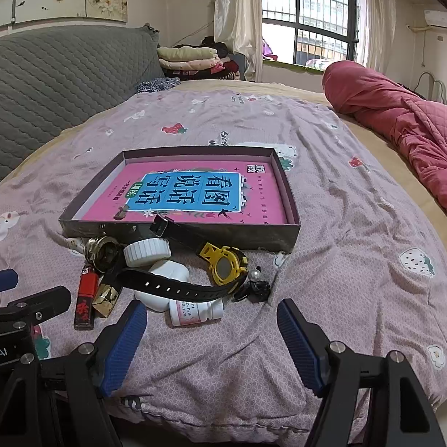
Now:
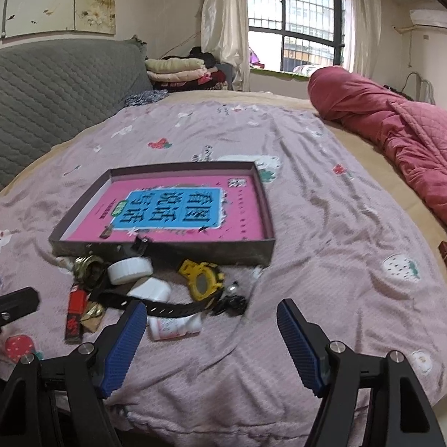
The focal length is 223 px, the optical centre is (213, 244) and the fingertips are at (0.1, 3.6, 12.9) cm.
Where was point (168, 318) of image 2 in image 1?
[190, 302]
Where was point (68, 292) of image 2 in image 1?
[78, 275]
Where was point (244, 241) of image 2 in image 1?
[266, 226]
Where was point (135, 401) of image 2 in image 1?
[150, 392]
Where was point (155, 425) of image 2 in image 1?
[170, 418]
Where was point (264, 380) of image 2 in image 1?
[288, 369]
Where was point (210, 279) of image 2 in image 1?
[233, 263]
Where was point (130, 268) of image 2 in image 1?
[148, 249]
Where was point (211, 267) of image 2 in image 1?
[234, 250]
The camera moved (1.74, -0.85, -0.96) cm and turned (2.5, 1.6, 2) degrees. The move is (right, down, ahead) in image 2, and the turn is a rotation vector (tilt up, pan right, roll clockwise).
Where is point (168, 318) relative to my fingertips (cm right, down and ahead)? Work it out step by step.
Match in image 1: (190, 302)
Lens distortion: too large to triangulate
Depth ≈ 17.3 cm
Right of the camera ≈ -3.7 cm
Down from the camera ≈ 6.1 cm
From the fingertips = (right, down, depth) - fingertips = (-3.7, 6.1, 17.3) - (0.1, 3.6, 12.9) = (-3.8, 2.5, 4.4) cm
Between the fingers? no
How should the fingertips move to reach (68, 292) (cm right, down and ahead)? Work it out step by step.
Match in image 1: (78, 275)
Lens distortion: too large to triangulate
Depth ≈ 23.4 cm
Right of the camera ≈ -18.4 cm
Down from the camera ≈ 6.1 cm
From the fingertips = (right, down, depth) - fingertips = (-18.4, 6.1, 23.4) - (0.1, 3.6, 12.9) = (-18.5, 2.5, 10.5) cm
Between the fingers? no
